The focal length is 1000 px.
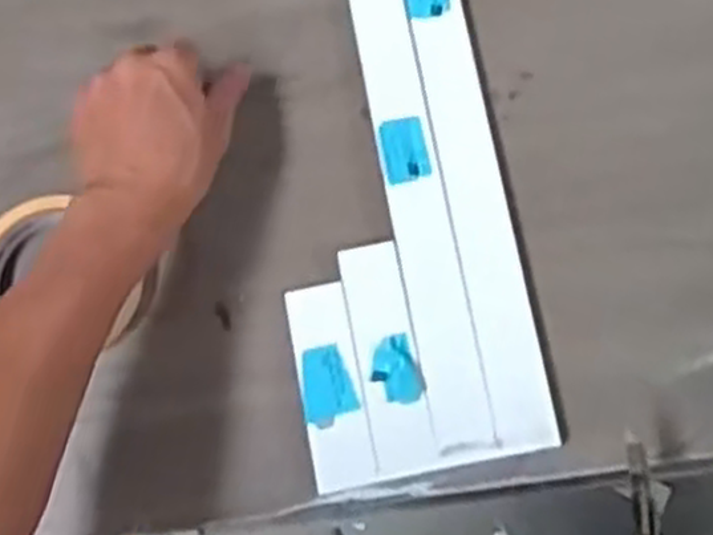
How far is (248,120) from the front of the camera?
0.637 meters

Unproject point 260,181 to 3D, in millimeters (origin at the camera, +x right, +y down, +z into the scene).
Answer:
(-59, -56, 627)

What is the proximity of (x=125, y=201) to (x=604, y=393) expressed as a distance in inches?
11.43

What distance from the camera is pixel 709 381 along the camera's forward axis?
0.578 metres

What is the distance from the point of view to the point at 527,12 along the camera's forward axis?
0.644 meters

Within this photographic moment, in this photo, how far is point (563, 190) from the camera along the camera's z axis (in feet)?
2.028

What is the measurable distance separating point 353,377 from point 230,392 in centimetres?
7.6

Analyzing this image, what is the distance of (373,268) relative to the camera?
1.932 feet

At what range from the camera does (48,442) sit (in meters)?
0.469

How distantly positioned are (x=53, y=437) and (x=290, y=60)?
0.286 meters

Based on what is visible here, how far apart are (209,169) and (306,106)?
0.107 m

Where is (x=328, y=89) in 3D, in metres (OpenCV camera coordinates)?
(-0.017, -0.116, 0.634)

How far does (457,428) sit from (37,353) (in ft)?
0.748

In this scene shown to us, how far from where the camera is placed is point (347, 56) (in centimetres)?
63.3

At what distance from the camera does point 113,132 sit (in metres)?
0.544

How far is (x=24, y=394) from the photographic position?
452mm

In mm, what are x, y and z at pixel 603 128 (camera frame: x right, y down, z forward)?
(158, -90, 624)
